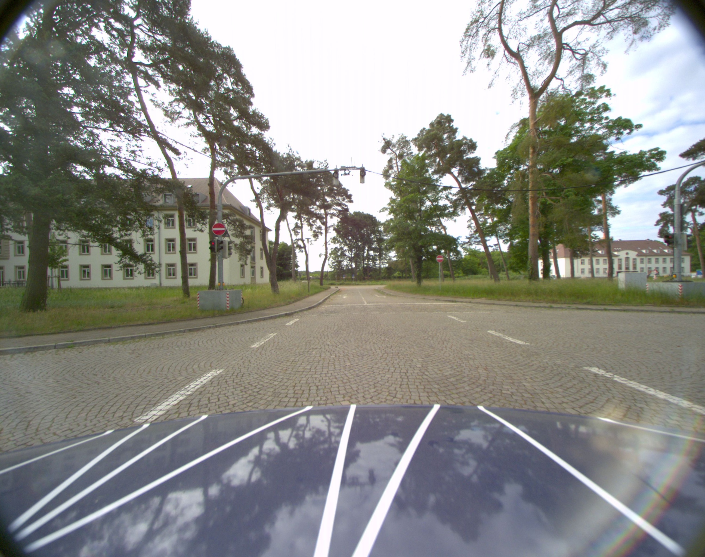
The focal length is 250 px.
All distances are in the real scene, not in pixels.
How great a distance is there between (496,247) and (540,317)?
184 feet

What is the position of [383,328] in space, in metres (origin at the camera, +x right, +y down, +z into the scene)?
(1.00, 1.57, 8.29)

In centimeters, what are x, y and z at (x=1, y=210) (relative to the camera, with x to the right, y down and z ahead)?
(-997, -201, 700)

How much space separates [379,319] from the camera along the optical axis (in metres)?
10.1

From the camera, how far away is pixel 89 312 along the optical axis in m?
11.8

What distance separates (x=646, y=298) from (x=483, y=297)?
724 centimetres

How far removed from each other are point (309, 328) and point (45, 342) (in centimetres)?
737

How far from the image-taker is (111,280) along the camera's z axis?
34.6 meters

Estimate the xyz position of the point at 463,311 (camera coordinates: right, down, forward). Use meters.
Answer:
(5.50, 1.53, 12.43)

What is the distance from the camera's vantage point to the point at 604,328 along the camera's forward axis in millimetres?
8150

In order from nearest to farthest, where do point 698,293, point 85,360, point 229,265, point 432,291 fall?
point 85,360, point 698,293, point 432,291, point 229,265

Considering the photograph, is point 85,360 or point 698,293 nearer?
point 85,360

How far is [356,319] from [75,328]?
374 inches

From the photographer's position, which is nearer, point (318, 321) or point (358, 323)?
point (358, 323)

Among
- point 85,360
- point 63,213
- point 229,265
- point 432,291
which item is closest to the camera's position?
point 85,360

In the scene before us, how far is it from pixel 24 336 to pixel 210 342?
5.65 meters

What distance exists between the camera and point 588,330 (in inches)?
300

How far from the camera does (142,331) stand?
8.45 meters

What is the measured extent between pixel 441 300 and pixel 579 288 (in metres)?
7.46

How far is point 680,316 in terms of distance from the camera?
33.6 feet

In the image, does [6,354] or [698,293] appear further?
[698,293]

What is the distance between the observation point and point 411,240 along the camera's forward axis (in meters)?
24.8

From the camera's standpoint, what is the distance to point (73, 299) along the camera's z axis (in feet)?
50.3
